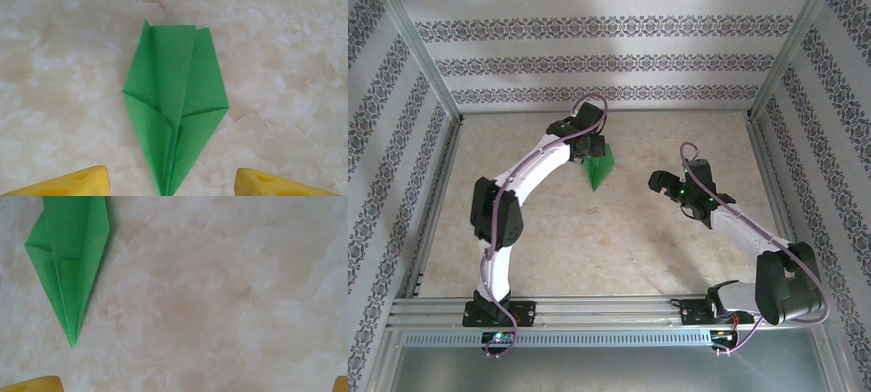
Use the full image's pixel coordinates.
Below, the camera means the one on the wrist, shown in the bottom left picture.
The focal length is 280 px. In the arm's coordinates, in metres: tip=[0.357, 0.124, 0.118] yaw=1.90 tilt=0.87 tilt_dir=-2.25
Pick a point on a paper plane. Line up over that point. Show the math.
Paper plane: at (71, 248)
Where the gripper would land: (286, 373)
Offset right in the image ≈ -0.218 m
Offset up in the image ≈ 0.131 m
Image right, in the arm's axes = (cos(yaw), sin(yaw)) = (cos(1.90), sin(1.90)) = (-0.323, 0.946)
Image up, in the arm's axes = (-sin(yaw), cos(yaw)) = (-0.946, -0.323)
Move = offset right × image right + offset up × image up = -0.218 × (-0.323, 0.946) + 0.131 × (-0.946, -0.323) = (-0.054, -0.249) m
Goal = tip + move = (0.357, 0.124) + (-0.054, -0.249) = (0.303, -0.125) m
Distance to move = √((-0.054)² + (-0.249)²) = 0.255 m
Lined up already (within 0.02 m)? 0.255 ≥ 0.02, so no
